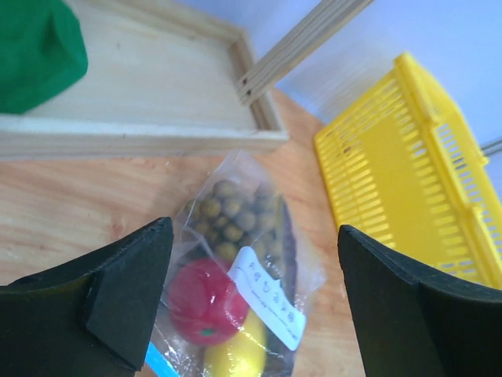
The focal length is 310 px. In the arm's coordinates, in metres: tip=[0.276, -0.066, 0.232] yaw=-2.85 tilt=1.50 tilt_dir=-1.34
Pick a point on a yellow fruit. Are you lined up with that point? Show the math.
Yellow fruit: at (238, 357)
Going straight down, the gripper lands at: (105, 308)
Gap right in the image ≈ 0.115 m
Gap up in the image ≈ -0.035 m
Image right, in the arm's axes = (cos(yaw), sin(yaw)) = (cos(-2.85), sin(-2.85)) = (-0.958, -0.287)
Image up, in the arm's axes = (-sin(yaw), cos(yaw)) = (0.287, -0.958)
Move = gap right · image right + gap up · image up = 0.115 · (-0.958, -0.287) + (-0.035) · (0.287, -0.958) = (-0.120, 0.001) m
Target = tip + move = (0.276, -0.066) + (-0.120, 0.001) = (0.156, -0.065) m
Length of the move = √((-0.120)² + 0.001²) = 0.120 m
Lined up (within 0.02 m)? 0.120 ≥ 0.02, so no
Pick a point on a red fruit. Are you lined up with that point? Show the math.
Red fruit: at (208, 309)
Going straight down, the gripper lands at: (105, 308)
Gap right in the image ≈ 0.062 m
Gap up in the image ≈ -0.004 m
Image right, in the arm's axes = (cos(yaw), sin(yaw)) = (cos(-2.85), sin(-2.85)) = (-0.958, -0.287)
Image up, in the arm's axes = (-sin(yaw), cos(yaw)) = (0.287, -0.958)
Move = gap right · image right + gap up · image up = 0.062 · (-0.958, -0.287) + (-0.004) · (0.287, -0.958) = (-0.061, -0.014) m
Target = tip + move = (0.276, -0.066) + (-0.061, -0.014) = (0.215, -0.080) m
Length of the move = √((-0.061)² + (-0.014)²) = 0.063 m
Lined up (within 0.02 m)? 0.063 ≥ 0.02, so no
